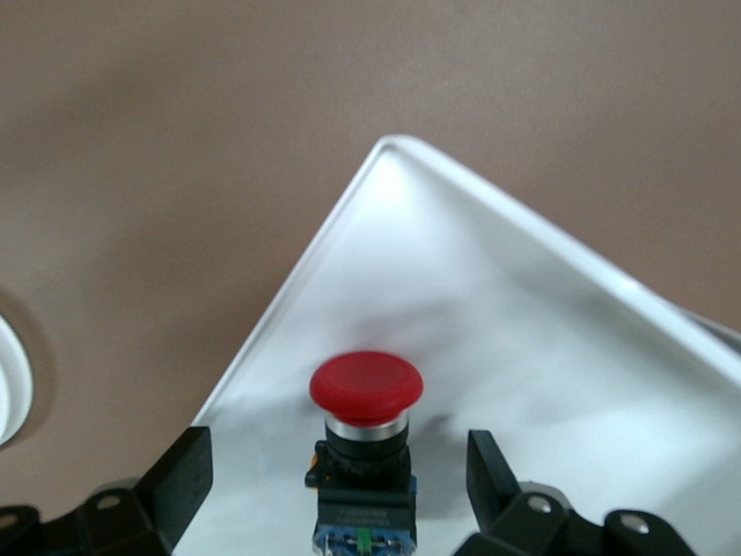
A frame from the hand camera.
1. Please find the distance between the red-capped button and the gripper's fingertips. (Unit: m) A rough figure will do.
The distance separating the red-capped button from the fingertips is 0.03m.
